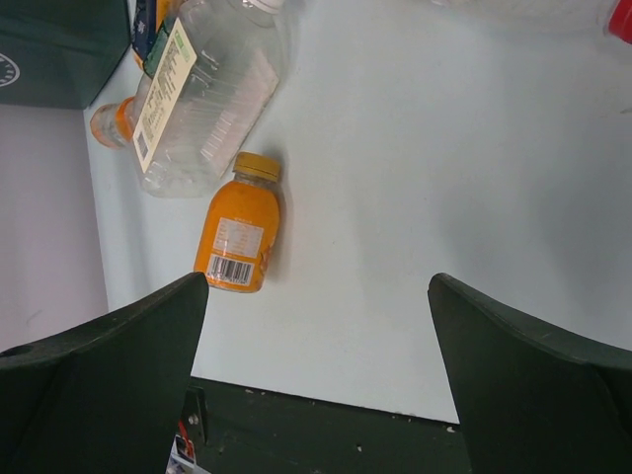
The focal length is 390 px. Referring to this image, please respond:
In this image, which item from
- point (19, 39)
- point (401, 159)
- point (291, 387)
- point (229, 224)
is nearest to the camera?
point (401, 159)

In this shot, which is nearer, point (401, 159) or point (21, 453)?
point (21, 453)

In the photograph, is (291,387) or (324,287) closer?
(324,287)

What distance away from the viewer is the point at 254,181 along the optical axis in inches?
12.99

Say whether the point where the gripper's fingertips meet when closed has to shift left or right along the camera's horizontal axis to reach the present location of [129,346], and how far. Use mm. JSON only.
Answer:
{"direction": "left", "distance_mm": 45}

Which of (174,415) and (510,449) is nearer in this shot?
(510,449)

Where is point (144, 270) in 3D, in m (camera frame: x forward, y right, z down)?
(0.607, -0.277, 0.049)

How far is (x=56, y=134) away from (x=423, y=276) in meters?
0.836

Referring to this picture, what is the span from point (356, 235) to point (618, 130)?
0.555 feet

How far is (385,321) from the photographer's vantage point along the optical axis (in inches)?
11.15

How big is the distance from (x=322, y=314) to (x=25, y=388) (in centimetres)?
27.6

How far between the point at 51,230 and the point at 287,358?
635 millimetres

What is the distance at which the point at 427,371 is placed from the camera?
0.859 ft

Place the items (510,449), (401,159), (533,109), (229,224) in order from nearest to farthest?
(510,449)
(533,109)
(401,159)
(229,224)

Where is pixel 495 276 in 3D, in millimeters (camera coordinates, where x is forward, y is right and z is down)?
(225, 102, 22)

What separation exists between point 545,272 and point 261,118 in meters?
0.275

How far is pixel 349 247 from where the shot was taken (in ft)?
0.994

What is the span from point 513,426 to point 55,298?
85.1 cm

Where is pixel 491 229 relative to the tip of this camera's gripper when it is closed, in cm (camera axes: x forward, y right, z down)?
(7.5, 10.1, -2.2)

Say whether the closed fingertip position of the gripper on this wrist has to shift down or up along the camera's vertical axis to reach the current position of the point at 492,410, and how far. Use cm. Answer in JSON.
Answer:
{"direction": "down", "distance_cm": 2.6}

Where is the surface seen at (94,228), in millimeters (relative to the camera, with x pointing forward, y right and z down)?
(797, -471, -22)

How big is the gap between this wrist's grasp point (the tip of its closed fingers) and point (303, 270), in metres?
0.194

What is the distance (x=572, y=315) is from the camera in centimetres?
19.8

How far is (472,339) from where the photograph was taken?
10.7 cm

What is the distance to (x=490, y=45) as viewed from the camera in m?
0.217

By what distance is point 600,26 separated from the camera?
18.2 cm

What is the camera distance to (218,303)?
0.451 metres
